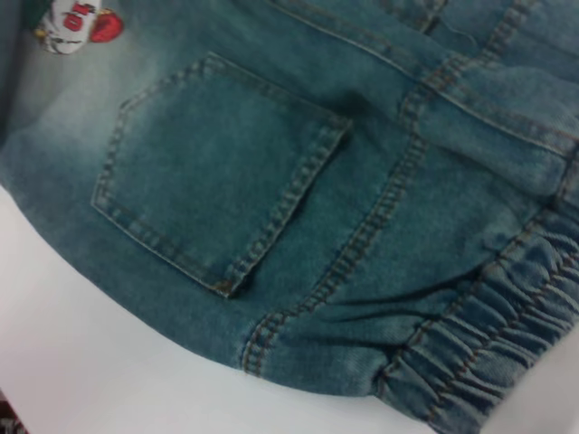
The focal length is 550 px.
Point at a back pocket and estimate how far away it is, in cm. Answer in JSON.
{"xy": [218, 153], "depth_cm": 31.7}
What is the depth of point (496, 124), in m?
0.263
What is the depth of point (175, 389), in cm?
27.9
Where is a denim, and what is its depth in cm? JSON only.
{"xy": [324, 190], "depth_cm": 28.9}
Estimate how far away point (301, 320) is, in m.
0.267
